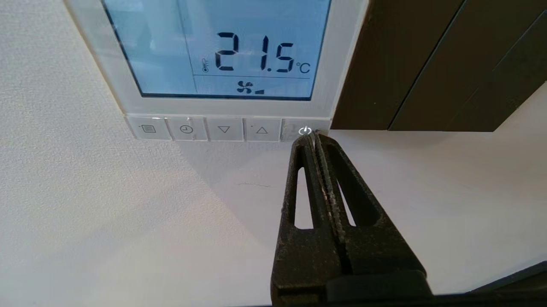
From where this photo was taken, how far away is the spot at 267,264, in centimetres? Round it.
I'd estimate 32 centimetres.
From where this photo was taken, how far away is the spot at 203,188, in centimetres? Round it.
I'd estimate 19 centimetres.
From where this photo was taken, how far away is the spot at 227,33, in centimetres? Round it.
I'd estimate 8 centimetres.
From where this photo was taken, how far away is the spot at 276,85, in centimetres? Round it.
I'd estimate 9 centimetres.
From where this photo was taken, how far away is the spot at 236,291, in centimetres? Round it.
I'd estimate 40 centimetres.
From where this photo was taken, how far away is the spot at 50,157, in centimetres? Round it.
I'd estimate 16 centimetres.
